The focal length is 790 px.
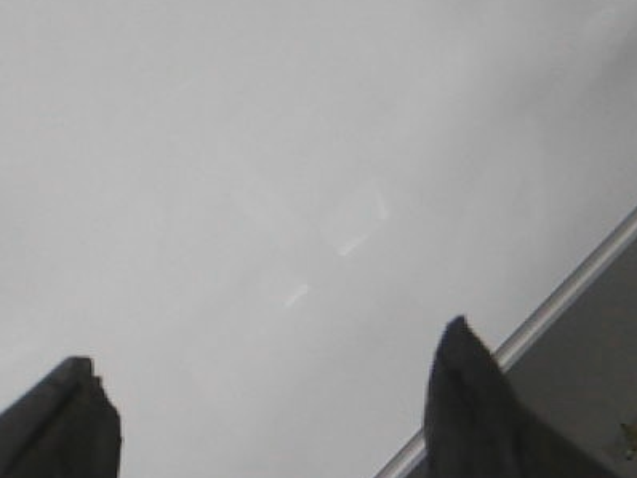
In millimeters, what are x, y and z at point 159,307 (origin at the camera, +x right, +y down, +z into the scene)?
(-75, 33, 369)

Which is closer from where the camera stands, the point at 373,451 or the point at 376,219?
the point at 376,219

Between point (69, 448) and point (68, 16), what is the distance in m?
0.258

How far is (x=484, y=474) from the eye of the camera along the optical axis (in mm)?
93

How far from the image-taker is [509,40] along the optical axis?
0.425 m

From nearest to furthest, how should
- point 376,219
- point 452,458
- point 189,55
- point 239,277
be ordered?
point 452,458 < point 189,55 < point 239,277 < point 376,219

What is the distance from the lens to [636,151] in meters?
0.501

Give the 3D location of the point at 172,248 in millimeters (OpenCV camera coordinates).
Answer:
(-68, 4, 364)

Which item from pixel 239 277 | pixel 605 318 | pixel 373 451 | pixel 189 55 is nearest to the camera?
pixel 189 55

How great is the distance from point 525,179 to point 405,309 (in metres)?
0.103

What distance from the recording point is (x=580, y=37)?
1.470 ft

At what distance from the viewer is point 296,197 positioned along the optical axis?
389 millimetres

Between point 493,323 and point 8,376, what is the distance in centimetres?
28.1

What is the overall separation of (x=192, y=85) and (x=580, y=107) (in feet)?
0.778

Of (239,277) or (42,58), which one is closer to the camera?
(42,58)

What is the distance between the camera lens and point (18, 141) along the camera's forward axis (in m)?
0.317

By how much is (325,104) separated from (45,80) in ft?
0.434

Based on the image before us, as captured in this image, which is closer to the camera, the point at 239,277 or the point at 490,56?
the point at 239,277

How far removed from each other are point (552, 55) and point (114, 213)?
25.5cm

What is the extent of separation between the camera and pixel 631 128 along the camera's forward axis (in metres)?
0.493

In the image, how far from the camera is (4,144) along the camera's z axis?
1.033ft

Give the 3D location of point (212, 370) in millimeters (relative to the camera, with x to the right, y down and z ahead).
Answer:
(-53, 66, 392)

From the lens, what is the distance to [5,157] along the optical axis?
317 mm
